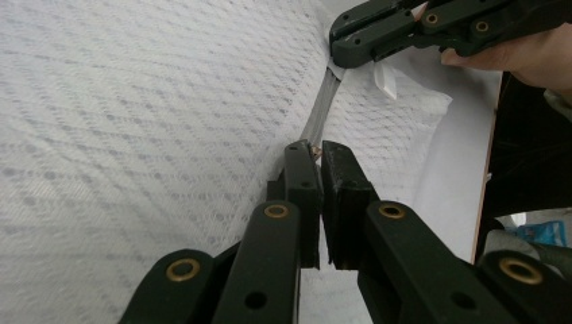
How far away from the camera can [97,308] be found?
8.6cm

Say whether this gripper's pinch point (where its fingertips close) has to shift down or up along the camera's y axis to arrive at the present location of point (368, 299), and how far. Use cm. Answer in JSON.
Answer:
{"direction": "down", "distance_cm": 2.9}

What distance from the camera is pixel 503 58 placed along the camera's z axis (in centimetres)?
15.7

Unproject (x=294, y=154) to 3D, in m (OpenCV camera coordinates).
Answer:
(0.003, -0.002, 0.098)

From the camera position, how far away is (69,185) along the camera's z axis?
9.0 centimetres

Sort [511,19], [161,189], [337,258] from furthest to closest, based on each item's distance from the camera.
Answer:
[511,19]
[161,189]
[337,258]

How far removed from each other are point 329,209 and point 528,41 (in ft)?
0.50

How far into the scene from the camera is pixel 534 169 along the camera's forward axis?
0.34 meters

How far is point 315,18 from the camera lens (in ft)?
0.54

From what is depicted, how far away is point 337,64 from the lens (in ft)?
0.53

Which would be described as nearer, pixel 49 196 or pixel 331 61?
pixel 49 196

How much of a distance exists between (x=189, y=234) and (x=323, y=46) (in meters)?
0.12

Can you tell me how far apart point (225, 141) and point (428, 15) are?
113 mm

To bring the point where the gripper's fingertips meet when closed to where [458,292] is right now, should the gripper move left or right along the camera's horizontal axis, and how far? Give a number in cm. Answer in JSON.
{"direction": "right", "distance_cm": 1.8}

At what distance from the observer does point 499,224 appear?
344 millimetres

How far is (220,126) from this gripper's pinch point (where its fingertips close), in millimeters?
44

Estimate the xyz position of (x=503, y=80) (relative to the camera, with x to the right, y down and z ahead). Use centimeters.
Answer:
(22.6, -8.4, 29.8)

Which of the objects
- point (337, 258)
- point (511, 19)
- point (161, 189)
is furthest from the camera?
point (511, 19)

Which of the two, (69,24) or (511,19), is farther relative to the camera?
(511,19)

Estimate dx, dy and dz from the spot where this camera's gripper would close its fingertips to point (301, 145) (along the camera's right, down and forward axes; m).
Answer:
(-0.005, -0.013, -0.007)

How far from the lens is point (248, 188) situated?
0.12 metres

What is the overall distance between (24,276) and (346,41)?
155mm

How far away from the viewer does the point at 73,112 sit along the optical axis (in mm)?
97

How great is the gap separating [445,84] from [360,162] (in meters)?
0.13

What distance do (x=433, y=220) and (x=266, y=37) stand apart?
0.485 ft

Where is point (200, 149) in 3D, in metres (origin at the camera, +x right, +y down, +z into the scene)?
(-0.033, -0.005, 0.115)

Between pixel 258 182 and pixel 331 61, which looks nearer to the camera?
pixel 258 182
